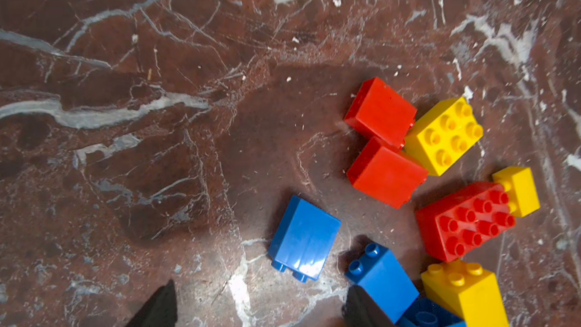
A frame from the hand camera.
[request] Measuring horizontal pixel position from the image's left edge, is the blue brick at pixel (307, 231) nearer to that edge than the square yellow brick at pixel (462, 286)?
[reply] yes
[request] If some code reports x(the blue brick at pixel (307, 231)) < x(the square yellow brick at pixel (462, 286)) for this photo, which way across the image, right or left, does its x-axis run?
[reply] right
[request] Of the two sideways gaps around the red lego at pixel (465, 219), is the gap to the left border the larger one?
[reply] yes
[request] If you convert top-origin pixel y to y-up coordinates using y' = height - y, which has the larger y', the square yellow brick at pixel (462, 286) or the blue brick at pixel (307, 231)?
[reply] the blue brick
